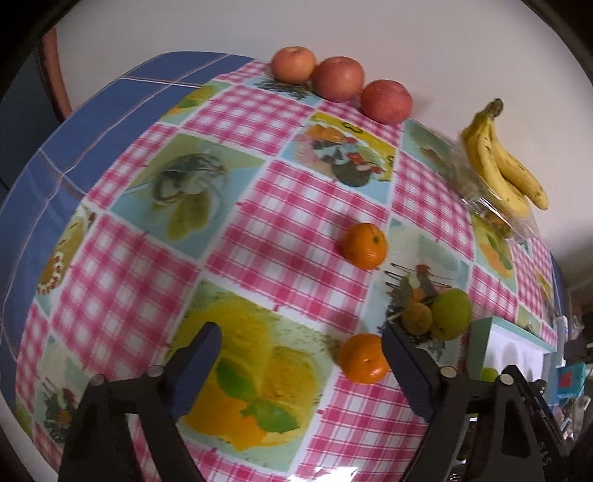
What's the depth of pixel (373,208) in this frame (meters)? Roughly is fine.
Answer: Maybe 0.20 m.
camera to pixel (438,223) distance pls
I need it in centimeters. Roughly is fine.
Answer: It's 21 cm away.
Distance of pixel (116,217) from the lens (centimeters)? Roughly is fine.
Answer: It's 15 cm away.
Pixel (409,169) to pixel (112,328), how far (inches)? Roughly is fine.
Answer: They're about 13 in apart.
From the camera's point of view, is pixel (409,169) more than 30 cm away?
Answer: No.
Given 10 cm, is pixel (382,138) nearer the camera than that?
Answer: No.
